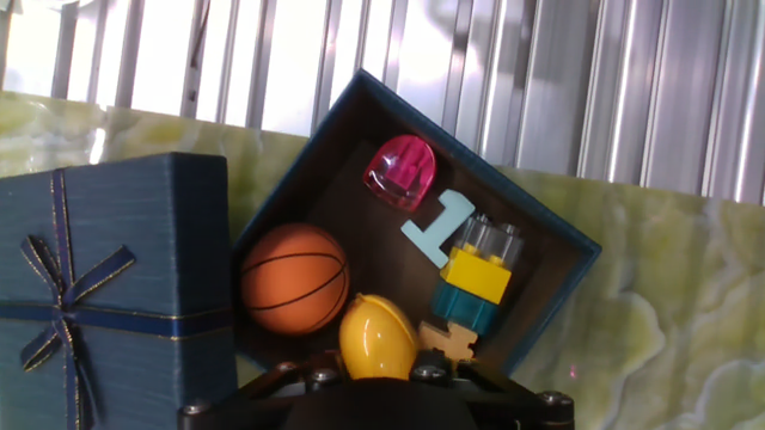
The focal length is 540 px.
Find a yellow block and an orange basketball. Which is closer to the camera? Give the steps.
Yellow block: at (476, 275), depth: about 30.1 cm
Orange basketball: at (295, 276), depth: about 27.3 cm
Comparison: 27.3 < 30.1
Closer: orange basketball
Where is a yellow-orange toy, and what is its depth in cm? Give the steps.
Location: (378, 336)
Edge pixels: (340, 336), (416, 336)
Apparent size = 416 - 340 = 76 px
True size: about 4.3 cm
Depth = focal length * true size / apparent size = 540 * 4.3 / 76 = 30.6 cm
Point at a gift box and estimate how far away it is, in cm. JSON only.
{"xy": [117, 335], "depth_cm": 25.0}
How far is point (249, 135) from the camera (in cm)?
33.1
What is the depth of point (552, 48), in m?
0.334
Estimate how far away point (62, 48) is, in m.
0.331
